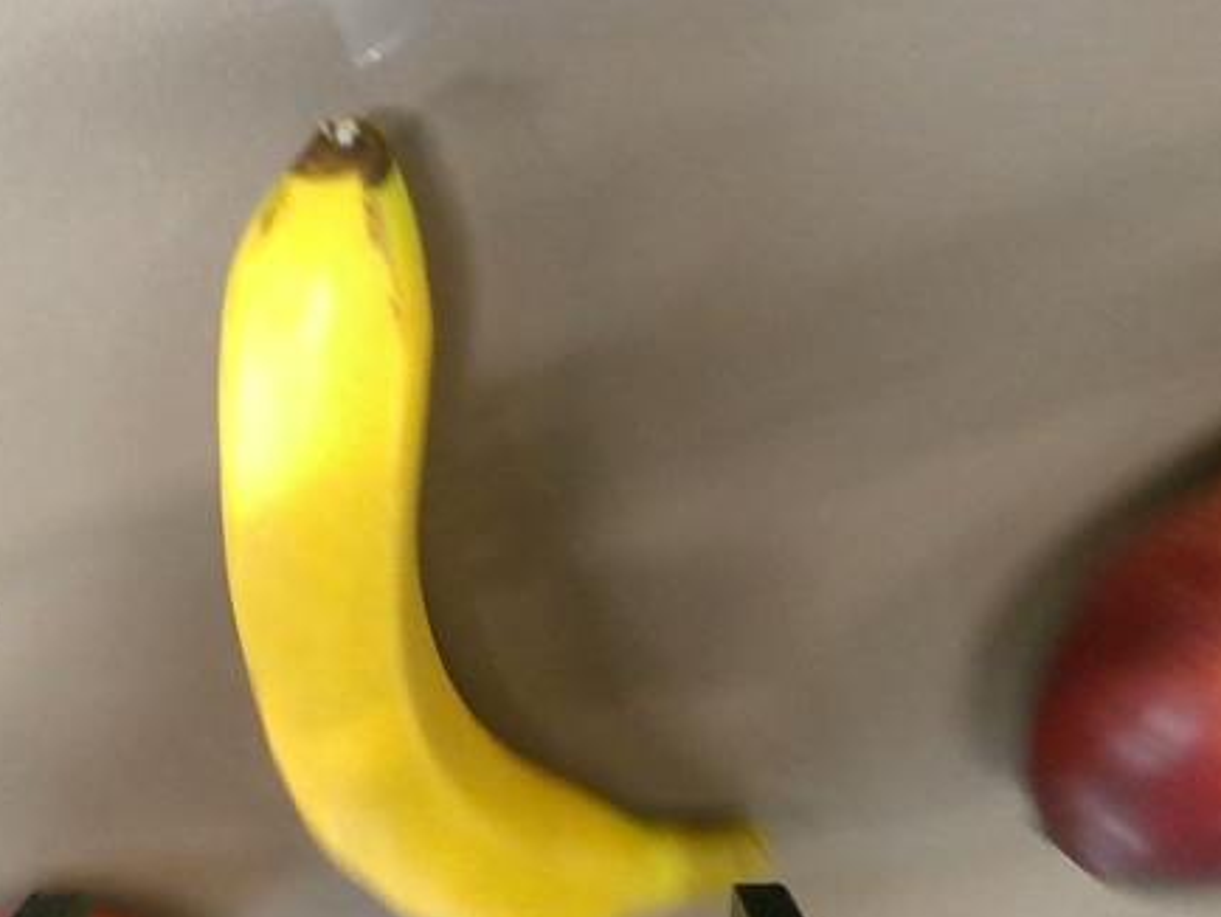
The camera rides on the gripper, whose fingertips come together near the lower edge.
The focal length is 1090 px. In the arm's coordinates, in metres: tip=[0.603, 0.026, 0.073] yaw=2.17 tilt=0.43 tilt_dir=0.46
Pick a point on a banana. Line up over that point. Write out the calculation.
Banana: pixel (496, 856)
Going straight down, the gripper lands at: (459, 603)
Offset right in the picture ≈ 0.010 m
Offset up in the picture ≈ -0.044 m
Picture right, in the arm's axes = (cos(yaw), sin(yaw)) = (cos(2.17), sin(2.17)) = (-0.564, 0.826)
Picture up, in the arm's axes = (-sin(yaw), cos(yaw)) = (-0.826, -0.564)
Move = offset right · picture right + offset up · picture up = 0.010 · (-0.564, 0.826) + (-0.044) · (-0.826, -0.564) = (0.031, 0.033) m
New position = tip + move = (0.603, 0.026) + (0.031, 0.033) = (0.634, 0.059) m
Length of the move = √(0.031² + 0.033²) = 0.045 m
Lined up already (within 0.02 m)? 0.045 ≥ 0.02, so no
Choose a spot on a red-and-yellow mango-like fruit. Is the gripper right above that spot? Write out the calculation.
Red-and-yellow mango-like fruit: pixel (1202, 721)
Going straight down, the gripper lands at: (459, 603)
Offset right in the picture ≈ 0.127 m
Offset up in the picture ≈ 0.014 m, ignoring height (the point only appears below the landing spot because of the viewpoint)
Picture right, in the arm's axes = (cos(yaw), sin(yaw)) = (cos(2.17), sin(2.17)) = (-0.564, 0.826)
Picture up, in the arm's axes = (-sin(yaw), cos(yaw)) = (-0.826, -0.564)
Move = offset right · picture right + offset up · picture up = 0.127 · (-0.564, 0.826) + 0.014 · (-0.826, -0.564) = (-0.083, 0.097) m
New position = tip + move = (0.603, 0.026) + (-0.083, 0.097) = (0.520, 0.123) m
Length of the move = √((-0.083)² + 0.097²) = 0.128 m
Lined up (within 0.02 m)? 0.128 ≥ 0.02, so no
